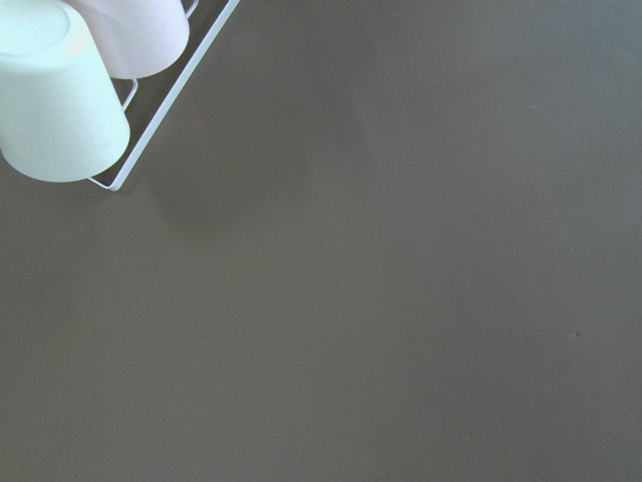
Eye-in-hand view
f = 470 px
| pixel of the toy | no toy in view |
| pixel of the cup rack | (158, 119) |
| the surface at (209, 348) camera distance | 0.37 metres |
